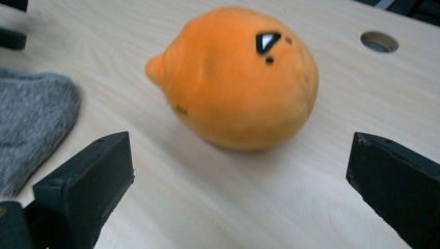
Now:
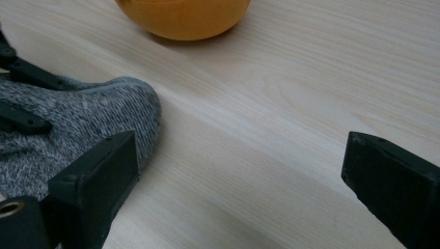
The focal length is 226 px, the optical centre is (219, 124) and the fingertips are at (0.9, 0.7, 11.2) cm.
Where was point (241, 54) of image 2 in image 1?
[288, 165]
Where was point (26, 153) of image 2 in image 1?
out of view
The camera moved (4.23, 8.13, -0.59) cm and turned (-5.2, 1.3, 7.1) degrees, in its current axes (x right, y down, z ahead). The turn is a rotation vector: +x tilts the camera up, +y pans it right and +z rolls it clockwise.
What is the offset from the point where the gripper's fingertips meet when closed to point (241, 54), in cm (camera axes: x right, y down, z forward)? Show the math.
In image 1: (288, 165)
Lens distortion: small
Without the rotation = (288, 165) rotated by (5.2, -1.3, -7.1) degrees = (285, 136)
Parallax in y = 136 − 54 = 82 px
Pixels from centre = 136 − 124 = 12 px
Depth = (focal length × move down − pixels from centre × move ahead) ÷ parallax = (226 × 8.13 − 12 × (-0.59)) ÷ 82 = (1837.38 − (-7.08)) ÷ 82 = 1844.46 ÷ 82 = 22.5 cm
Right of the camera = (x − centre x) × depth ÷ focal length = (241 − 219) × 22.5 ÷ 226 = 2.2 cm
Down from the camera = (y − centre y) × depth ÷ focal length = (54 − 124) × 22.5 ÷ 226 = -7.0 cm
From the fingertips = (right, down, depth) − fingertips = (2.2, -7.0, 22.5) − (0.9, 0.7, 11.2) = (1.3, -7.7, 11.3) cm
Between the fingers? no
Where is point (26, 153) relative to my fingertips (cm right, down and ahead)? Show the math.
In image 1: out of view, so can't triangulate
Depth by eye ≈ 15.0 cm
Right of the camera = (x − centre x) × depth ÷ focal length = (26 − 219) × 15.0 ÷ 226 = -12.8 cm
Down from the camera = (y − centre y) × depth ÷ focal length = (153 − 124) × 15.0 ÷ 226 = 1.9 cm
From the fingertips = (right, down, depth) − fingertips = (-12.8, 1.9, 15.0) − (0.9, 0.7, 11.2) = (-13.7, 1.2, 3.8) cm
Between the fingers? no
